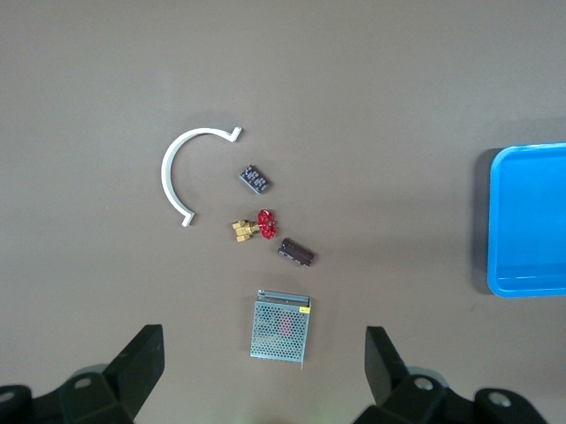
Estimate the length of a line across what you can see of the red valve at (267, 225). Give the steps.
Real size ≈ 5.2 cm
Opposite edges: (265, 209), (269, 239)
Size in pixels = sqrt((269 - 265)^2 + (239 - 209)^2) = 30 px
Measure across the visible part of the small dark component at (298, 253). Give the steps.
Real size ≈ 6.1 cm
Opposite edges: (281, 244), (312, 261)
Size in pixels = sqrt((312 - 281)^2 + (261 - 244)^2) = 35 px
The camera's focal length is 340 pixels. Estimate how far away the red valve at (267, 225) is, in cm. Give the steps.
Distance = focal length * real size / size in pixels = 340 * 5.2 / 30 = 58.9 cm
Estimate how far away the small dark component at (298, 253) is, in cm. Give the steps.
Distance = focal length * real size / size in pixels = 340 * 6.1 / 35 = 59.3 cm
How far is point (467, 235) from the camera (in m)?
0.613
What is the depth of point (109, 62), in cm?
59.0
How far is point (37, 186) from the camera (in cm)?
63.1
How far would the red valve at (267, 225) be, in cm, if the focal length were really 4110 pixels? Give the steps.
Distance = focal length * real size / size in pixels = 4110 * 5.2 / 30 = 712.4 cm
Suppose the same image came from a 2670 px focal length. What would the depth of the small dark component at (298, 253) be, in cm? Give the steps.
Distance = focal length * real size / size in pixels = 2670 * 6.1 / 35 = 465.3 cm
